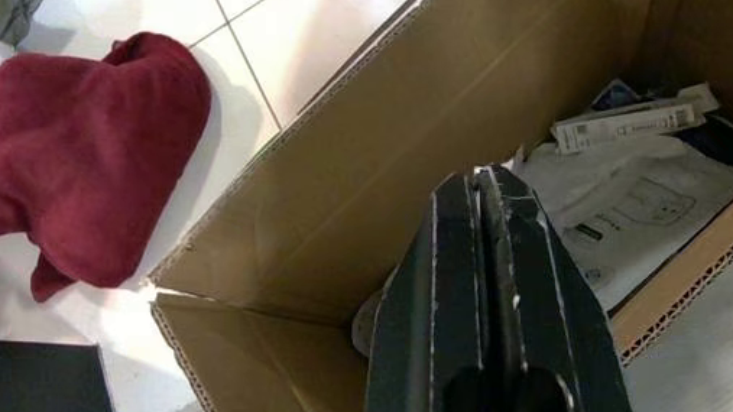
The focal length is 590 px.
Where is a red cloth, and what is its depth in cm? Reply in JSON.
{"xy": [78, 145], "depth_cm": 74.3}
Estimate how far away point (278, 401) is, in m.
0.33
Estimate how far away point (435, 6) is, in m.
0.34
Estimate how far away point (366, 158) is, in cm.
38.4
